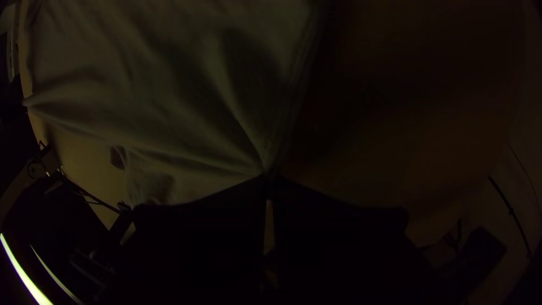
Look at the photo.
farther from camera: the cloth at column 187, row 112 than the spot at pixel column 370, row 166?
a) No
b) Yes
a

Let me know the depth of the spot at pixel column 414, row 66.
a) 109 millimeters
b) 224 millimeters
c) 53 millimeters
a

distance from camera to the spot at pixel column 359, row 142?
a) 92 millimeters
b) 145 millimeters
b

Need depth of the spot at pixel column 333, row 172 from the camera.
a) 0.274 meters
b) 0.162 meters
b

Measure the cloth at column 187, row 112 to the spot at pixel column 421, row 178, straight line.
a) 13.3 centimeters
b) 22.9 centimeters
b

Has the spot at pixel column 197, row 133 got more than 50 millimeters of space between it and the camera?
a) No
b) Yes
b

